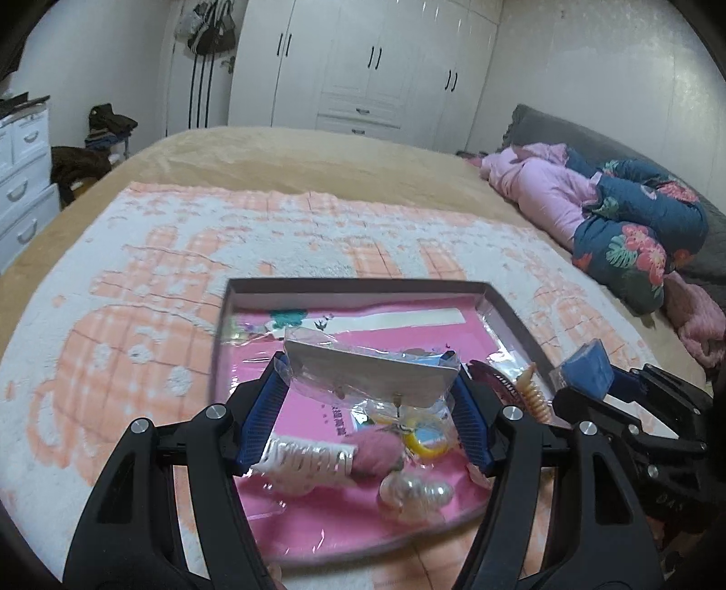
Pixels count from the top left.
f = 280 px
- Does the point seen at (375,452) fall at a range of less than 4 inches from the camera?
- no
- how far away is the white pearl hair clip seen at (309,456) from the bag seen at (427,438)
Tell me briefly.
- Straight line: 4.0 inches.
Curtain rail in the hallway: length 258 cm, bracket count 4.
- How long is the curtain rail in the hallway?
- 258 cm
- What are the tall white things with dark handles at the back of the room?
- They are wardrobes or built-in cupboards.
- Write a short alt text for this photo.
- Gripper holding a clear packet above a tray
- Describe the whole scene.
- A black gripper with blue pads holds something in clear plastic above a shallow tray with a pink base and small items inside. The tray sits on an orange and white cloth spread over a bed. Behind it are white wardrobes, a white chest of drawers and some rumpled bedding.
